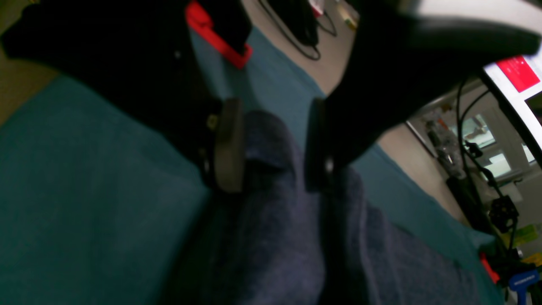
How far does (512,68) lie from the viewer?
20.49 inches
